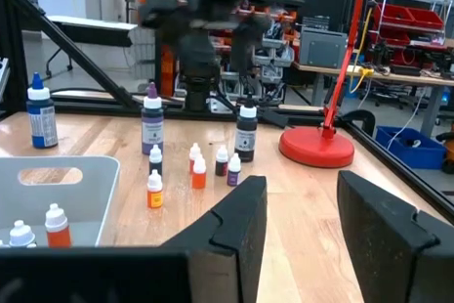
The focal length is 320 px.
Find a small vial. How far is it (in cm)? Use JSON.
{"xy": [199, 169], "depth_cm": 44.3}
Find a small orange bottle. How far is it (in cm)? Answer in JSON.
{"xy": [57, 221], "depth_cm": 29.6}
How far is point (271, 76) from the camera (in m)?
2.467
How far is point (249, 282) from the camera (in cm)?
6.9
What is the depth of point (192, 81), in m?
0.704
